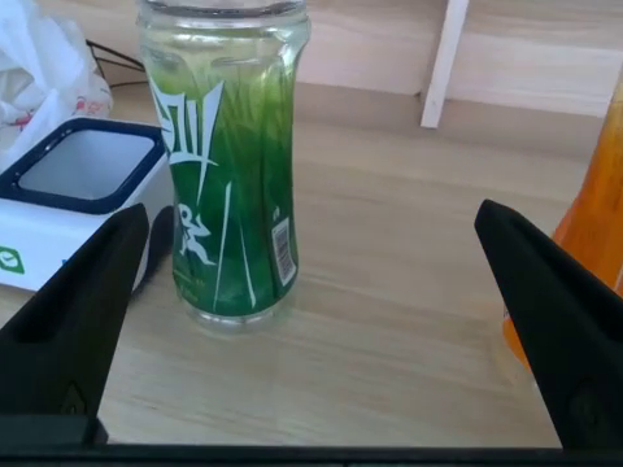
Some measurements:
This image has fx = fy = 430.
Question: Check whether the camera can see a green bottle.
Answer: Yes

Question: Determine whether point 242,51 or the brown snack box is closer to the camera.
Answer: There isn't a brown snack box in this view.

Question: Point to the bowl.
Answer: I don't see a bowl.

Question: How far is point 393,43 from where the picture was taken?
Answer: 52.4 centimetres

